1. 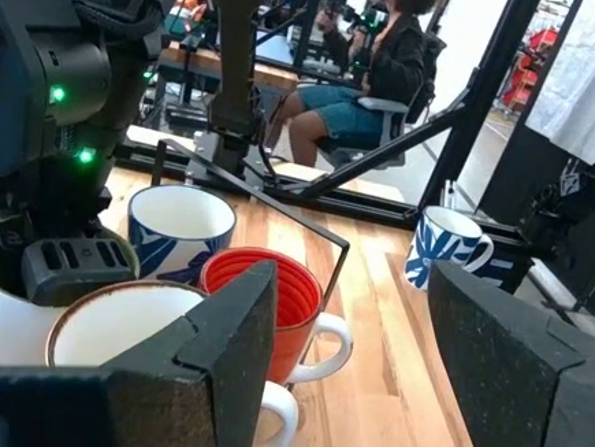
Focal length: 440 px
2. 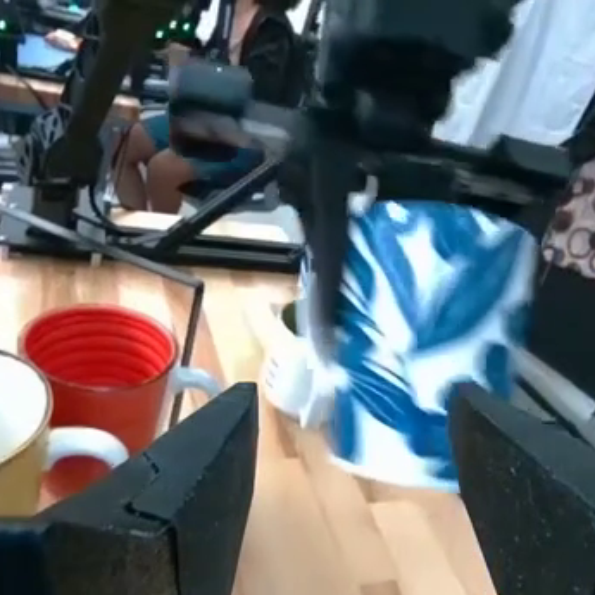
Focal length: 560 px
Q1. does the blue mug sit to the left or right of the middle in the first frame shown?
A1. Left.

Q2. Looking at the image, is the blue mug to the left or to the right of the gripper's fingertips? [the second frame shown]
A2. Right.

